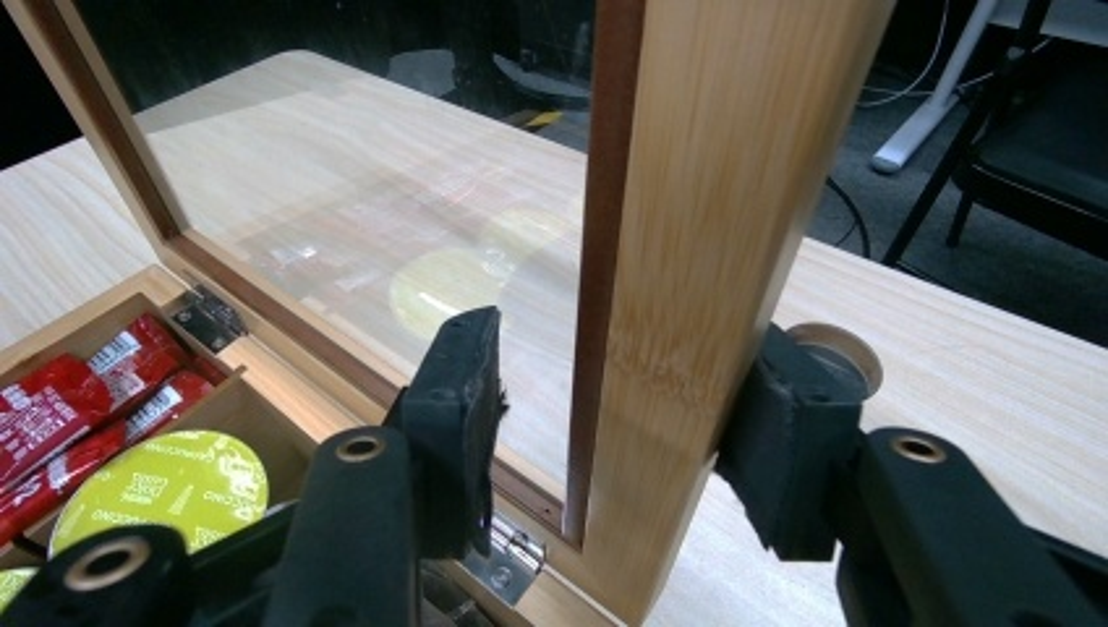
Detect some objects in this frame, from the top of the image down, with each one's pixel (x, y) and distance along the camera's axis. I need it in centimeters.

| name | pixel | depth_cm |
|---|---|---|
| black chair | [1030, 150] | 76.2 |
| red snack packet | [145, 353] | 21.2 |
| red snack packet | [61, 401] | 18.2 |
| yellow-green round packet | [207, 487] | 16.5 |
| red snack packet | [48, 487] | 16.0 |

